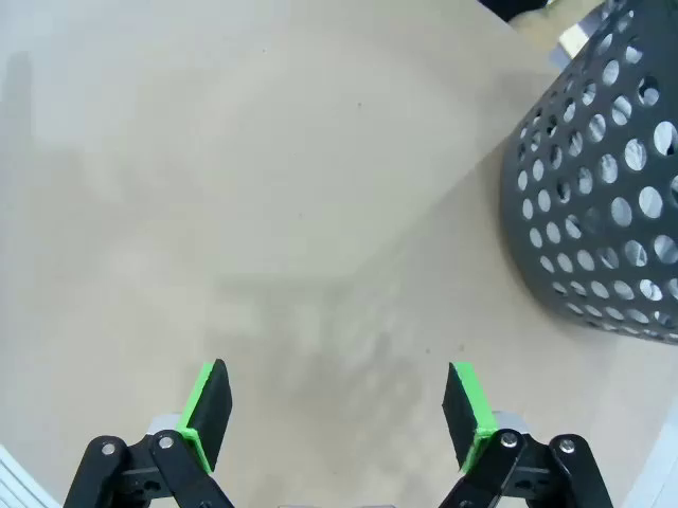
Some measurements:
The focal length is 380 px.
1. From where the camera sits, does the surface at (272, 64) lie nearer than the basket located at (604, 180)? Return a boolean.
False
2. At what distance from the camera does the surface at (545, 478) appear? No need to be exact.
That's 8 centimeters.
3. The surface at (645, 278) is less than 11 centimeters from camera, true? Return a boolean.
False
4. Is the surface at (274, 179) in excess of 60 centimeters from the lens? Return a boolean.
False
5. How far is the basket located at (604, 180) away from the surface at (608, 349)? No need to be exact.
I'd say 22 centimeters.
